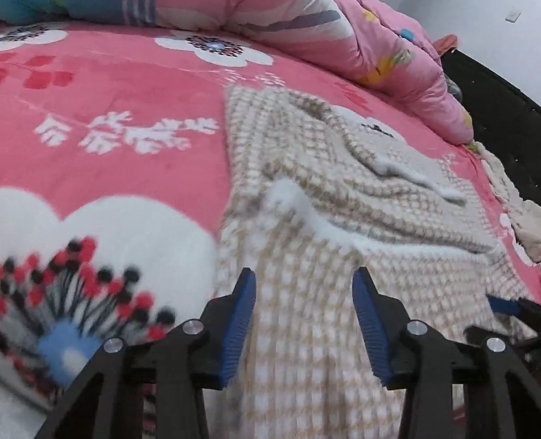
Let me know the depth of the pink floral bed @ [77, 124]. Report lengths in centimetres.

Around 19.7 cm

What depth does the camera see the point at [327, 207] at? Report lengths in centimetres.

Around 21.4 cm

Find the depth of the point at [461, 301]. Report lengths in centimetres.

Around 21.3 cm

What's the as-the-crow-flies distance from the pink floral bed @ [77, 124] to the point at [131, 285]? Report lengths in centimetres.

Around 17.0 cm

Which is farther away in this picture, the point at [131, 285] or the point at [323, 42]?

The point at [323, 42]

Which is more close to camera, the point at [158, 248] or the point at [251, 68]?

The point at [158, 248]

